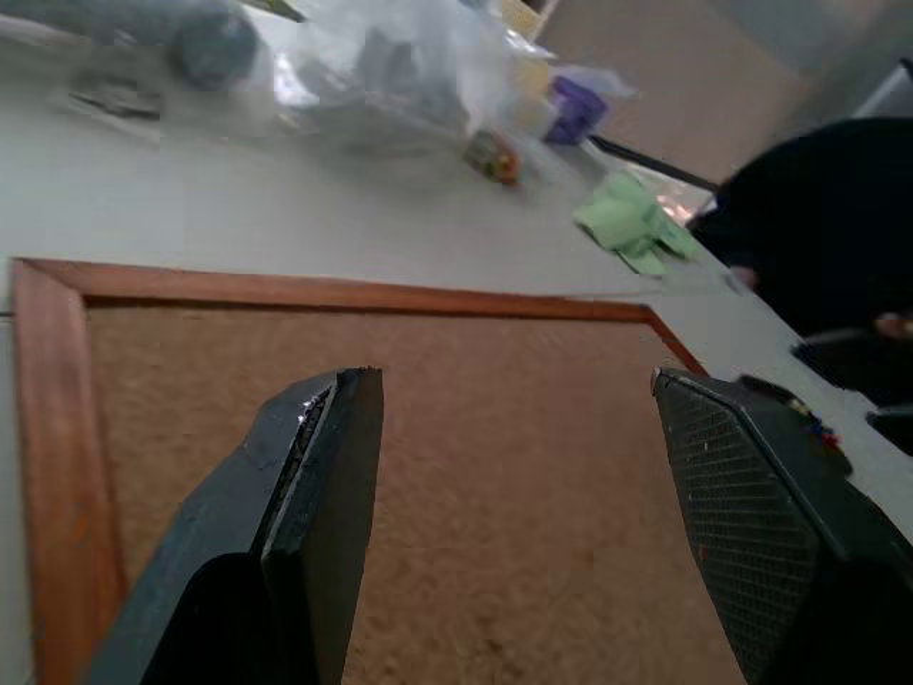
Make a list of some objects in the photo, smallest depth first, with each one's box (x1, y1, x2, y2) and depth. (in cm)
wood framed cork board: [14, 260, 742, 685], 22.5 cm
clear plastic bag: [274, 0, 514, 154], 35.1 cm
green cloth: [573, 171, 698, 275], 55.1 cm
purple object: [545, 76, 609, 146], 61.8 cm

